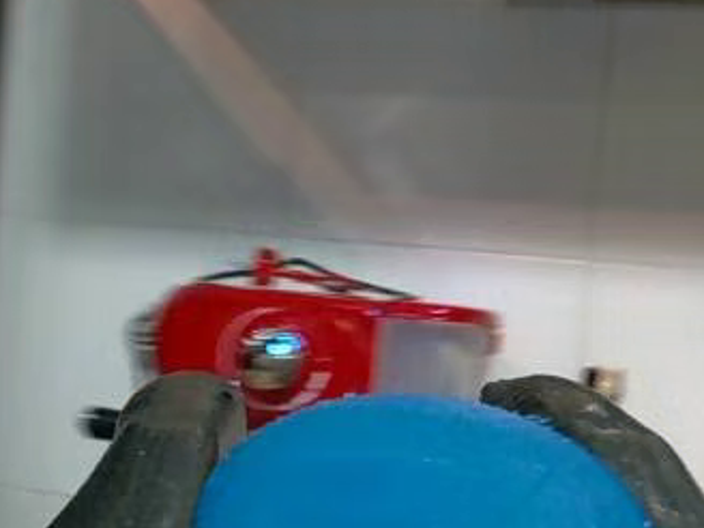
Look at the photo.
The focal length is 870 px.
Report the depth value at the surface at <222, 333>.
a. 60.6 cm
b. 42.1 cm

a

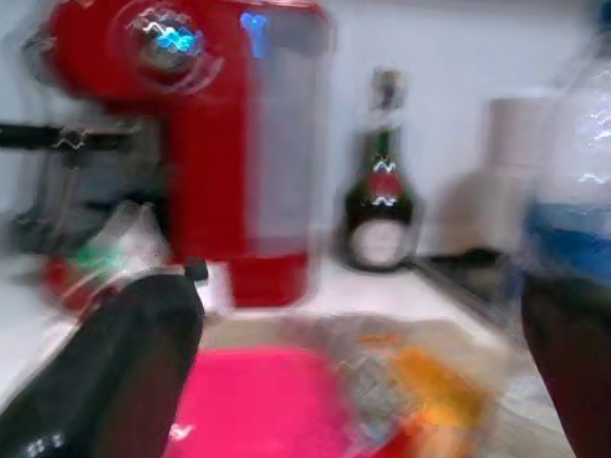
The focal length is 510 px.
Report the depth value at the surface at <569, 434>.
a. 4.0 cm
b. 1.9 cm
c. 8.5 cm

c

